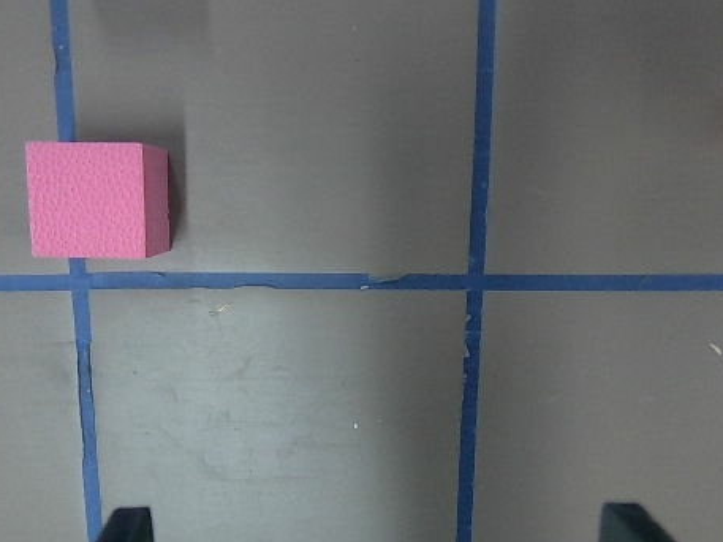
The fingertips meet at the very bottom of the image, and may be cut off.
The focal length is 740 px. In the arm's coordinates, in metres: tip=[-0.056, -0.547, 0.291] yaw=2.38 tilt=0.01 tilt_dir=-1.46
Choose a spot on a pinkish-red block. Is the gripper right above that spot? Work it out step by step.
Pinkish-red block: at (98, 199)
Spot straight below the gripper: (357, 304)
Error right in the image: about -0.133 m
Error up in the image: about 0.065 m
Image right, in the arm's axes = (cos(yaw), sin(yaw)) = (cos(2.38), sin(2.38)) = (-0.724, 0.690)
Image up, in the arm's axes = (-sin(yaw), cos(yaw)) = (-0.690, -0.724)
Move = error right * image right + error up * image up = -0.133 * (-0.724, 0.690) + 0.065 * (-0.690, -0.724) = (0.051, -0.139) m
New position = tip + move = (-0.056, -0.547) + (0.051, -0.139) = (-0.005, -0.686) m
Distance to move = sqrt(0.051^2 + (-0.139)^2) = 0.148 m
Lined up (within 0.02 m)? 0.148 >= 0.02, so no
